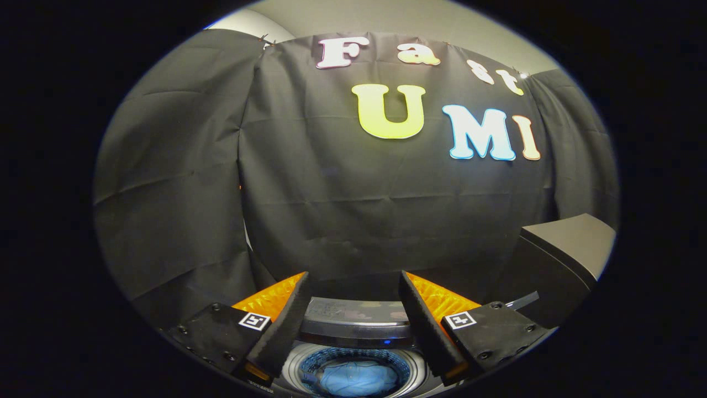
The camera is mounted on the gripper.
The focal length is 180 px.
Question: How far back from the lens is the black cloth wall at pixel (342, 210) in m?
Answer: 0.713 metres

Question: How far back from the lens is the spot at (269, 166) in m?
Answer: 0.622 metres

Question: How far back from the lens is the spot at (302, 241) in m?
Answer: 0.702 metres

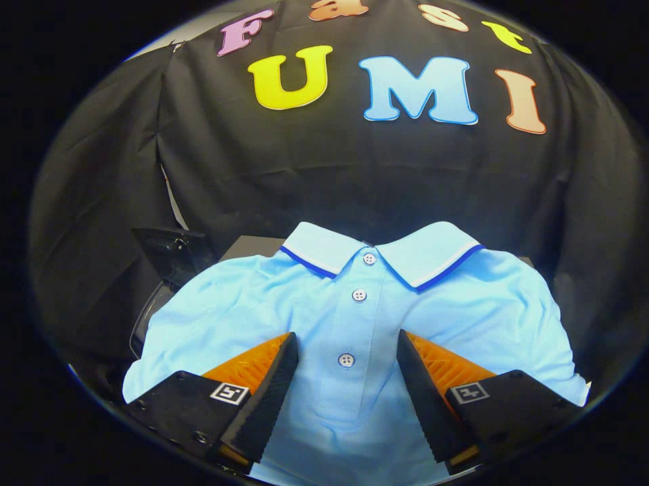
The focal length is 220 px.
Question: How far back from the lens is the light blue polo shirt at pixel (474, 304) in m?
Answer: 0.136 metres

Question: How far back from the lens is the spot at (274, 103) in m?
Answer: 0.639 metres

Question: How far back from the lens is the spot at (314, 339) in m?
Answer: 0.145 metres

